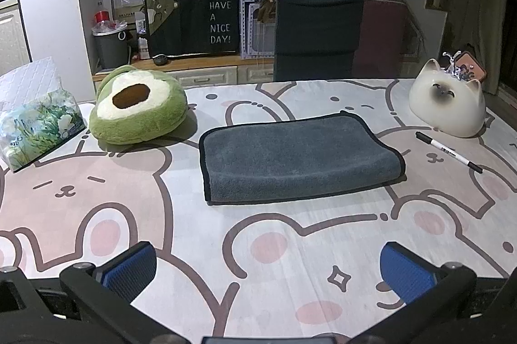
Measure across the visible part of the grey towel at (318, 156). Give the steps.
True span ~ 29.7 cm
Opposite edges: (201, 171), (390, 147)
Span in the image = sqrt((390 - 201)**2 + (171 - 147)**2) = 191 px
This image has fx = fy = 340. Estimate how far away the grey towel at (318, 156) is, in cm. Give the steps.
Distance = focal length * true span / span in the image = 340 * 29.7 / 191 = 52.9 cm
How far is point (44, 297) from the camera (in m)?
0.080
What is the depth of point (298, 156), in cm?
53.0
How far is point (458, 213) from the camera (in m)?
0.450
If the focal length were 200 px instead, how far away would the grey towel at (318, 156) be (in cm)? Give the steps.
Distance = focal length * true span / span in the image = 200 * 29.7 / 191 = 31.1 cm
